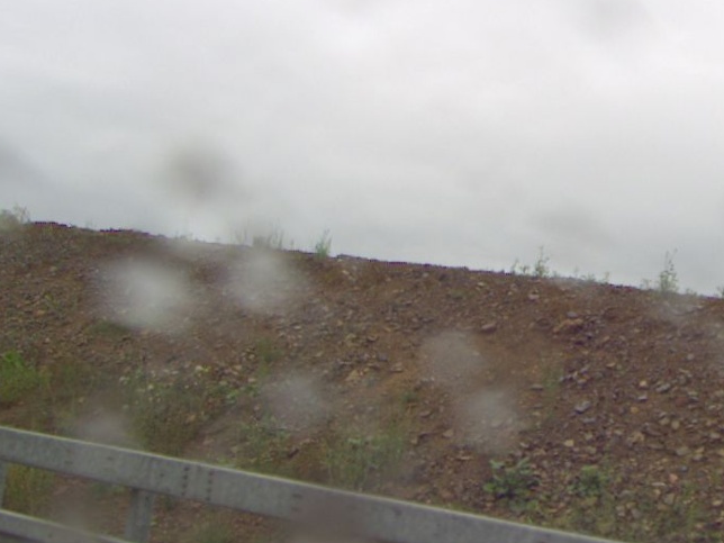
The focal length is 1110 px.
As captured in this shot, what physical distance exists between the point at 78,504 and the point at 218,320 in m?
5.06

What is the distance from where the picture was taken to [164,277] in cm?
2025

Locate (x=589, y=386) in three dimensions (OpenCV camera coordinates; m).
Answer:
(2.75, 1.31, 13.19)

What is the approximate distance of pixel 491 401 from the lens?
13396mm

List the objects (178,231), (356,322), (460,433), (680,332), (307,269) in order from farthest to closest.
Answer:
(178,231), (307,269), (356,322), (680,332), (460,433)

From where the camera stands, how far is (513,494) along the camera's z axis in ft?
37.9

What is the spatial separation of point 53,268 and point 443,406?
36.5 ft

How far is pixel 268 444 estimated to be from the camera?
44.6 feet

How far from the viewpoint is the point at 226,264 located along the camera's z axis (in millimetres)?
20339

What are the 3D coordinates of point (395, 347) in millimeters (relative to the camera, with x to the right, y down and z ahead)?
(481, 1023, 15582)

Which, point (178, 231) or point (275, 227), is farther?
point (178, 231)

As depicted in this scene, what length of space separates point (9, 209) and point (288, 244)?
7936mm

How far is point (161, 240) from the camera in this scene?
74.3ft

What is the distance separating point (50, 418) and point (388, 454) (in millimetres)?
5422

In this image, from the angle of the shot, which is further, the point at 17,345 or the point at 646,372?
the point at 17,345

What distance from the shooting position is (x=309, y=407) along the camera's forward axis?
46.6ft

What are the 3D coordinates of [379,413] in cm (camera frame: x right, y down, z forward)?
(23, 168, 1383)

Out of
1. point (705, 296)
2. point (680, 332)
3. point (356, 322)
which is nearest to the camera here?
point (680, 332)

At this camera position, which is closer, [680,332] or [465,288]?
[680,332]

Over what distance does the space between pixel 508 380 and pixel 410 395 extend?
1.26m

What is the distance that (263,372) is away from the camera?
14915 millimetres

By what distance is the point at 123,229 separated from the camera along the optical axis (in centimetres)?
2388

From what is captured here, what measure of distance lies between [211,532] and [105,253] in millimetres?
11396
